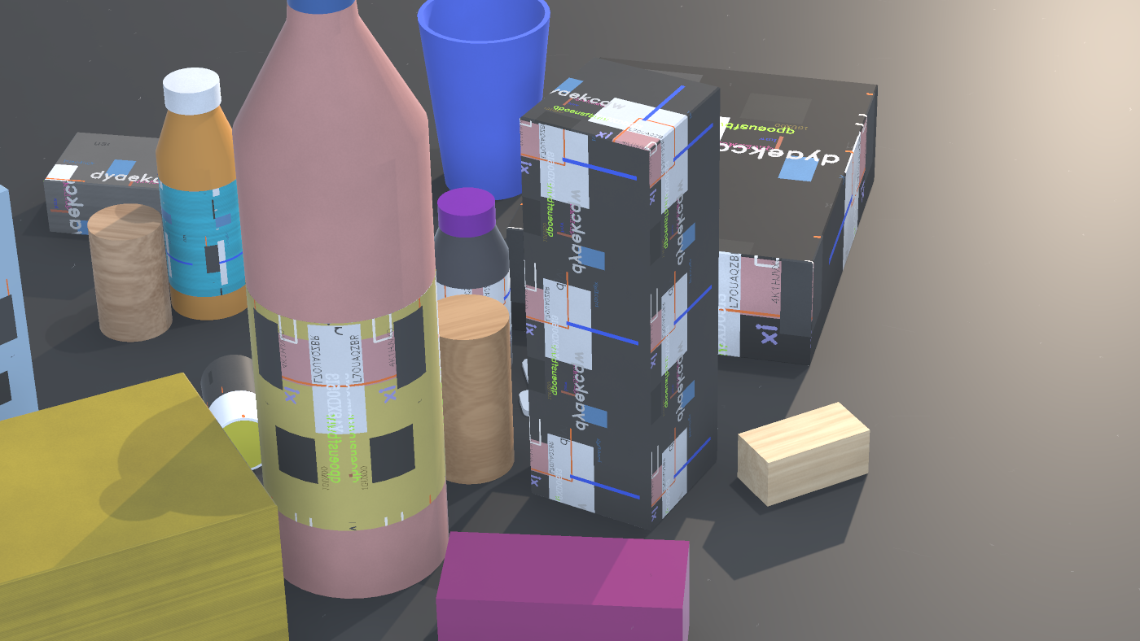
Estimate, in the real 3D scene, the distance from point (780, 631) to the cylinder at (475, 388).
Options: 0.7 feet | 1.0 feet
0.7 feet
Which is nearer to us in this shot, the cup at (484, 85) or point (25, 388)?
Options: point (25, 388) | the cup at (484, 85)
point (25, 388)
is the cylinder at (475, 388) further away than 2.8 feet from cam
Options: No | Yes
Yes
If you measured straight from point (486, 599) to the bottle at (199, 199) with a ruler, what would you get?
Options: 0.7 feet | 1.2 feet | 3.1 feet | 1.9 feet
1.2 feet
